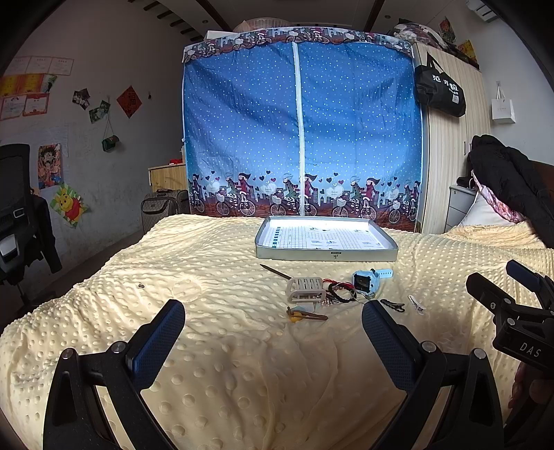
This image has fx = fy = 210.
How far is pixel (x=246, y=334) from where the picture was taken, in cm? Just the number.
23.8
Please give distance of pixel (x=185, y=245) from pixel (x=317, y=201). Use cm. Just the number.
82.8
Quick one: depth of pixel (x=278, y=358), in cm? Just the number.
19.8
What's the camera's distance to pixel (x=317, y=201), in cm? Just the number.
119.4
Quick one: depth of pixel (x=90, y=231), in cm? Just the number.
153.7
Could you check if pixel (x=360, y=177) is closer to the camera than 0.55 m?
No.
